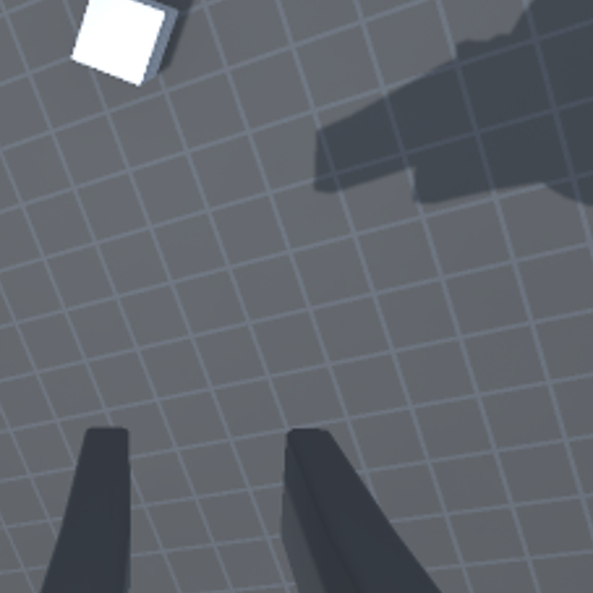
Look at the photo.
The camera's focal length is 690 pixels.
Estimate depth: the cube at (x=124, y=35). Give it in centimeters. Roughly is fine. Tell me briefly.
Close to 21 cm.
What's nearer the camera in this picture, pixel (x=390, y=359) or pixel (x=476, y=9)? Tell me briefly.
Going with pixel (x=476, y=9).
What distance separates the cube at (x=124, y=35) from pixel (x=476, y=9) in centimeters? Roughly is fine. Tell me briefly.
Around 11 cm, point to point.
